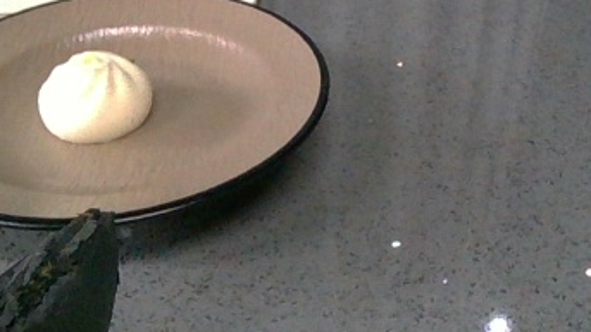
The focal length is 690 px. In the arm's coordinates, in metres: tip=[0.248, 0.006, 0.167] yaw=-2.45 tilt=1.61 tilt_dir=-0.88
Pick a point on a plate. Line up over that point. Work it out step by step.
Plate: at (240, 78)
Going straight down, the gripper lands: below the image
Gap right in the image ≈ -0.062 m
Gap up in the image ≈ 0.284 m
Image right, in the arm's axes = (cos(yaw), sin(yaw)) = (cos(-2.45), sin(-2.45)) = (-0.770, -0.638)
Image up, in the arm's axes = (-sin(yaw), cos(yaw)) = (0.638, -0.770)
Move = gap right · image right + gap up · image up = -0.062 · (-0.770, -0.638) + 0.284 · (0.638, -0.770) = (0.229, -0.179) m
Goal = tip + move = (0.248, 0.006) + (0.229, -0.179) = (0.477, -0.173) m
Distance to move = √(0.229² + (-0.179)²) = 0.291 m
Lined up before moving (within 0.02 m)? 0.291 ≥ 0.02, so no
